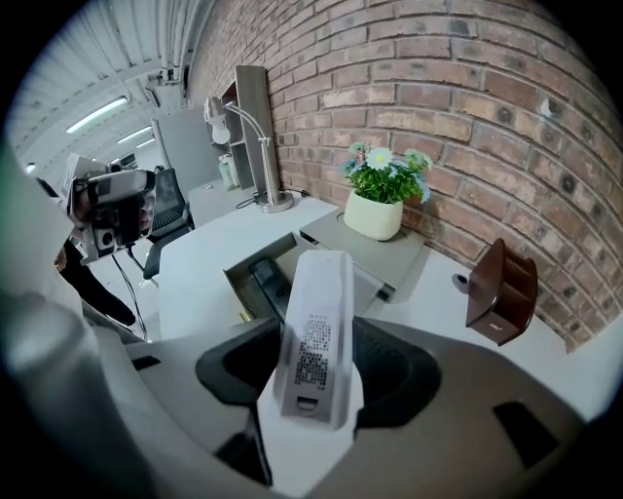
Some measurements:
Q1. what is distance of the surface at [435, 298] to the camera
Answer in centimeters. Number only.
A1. 23.4

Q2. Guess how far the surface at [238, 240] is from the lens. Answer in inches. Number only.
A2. 15.9

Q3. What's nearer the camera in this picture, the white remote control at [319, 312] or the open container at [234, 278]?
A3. white remote control

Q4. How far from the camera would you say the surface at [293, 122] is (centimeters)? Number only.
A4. 45.9

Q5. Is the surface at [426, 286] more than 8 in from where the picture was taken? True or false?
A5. True.

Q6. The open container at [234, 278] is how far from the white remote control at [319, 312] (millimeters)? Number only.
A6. 253

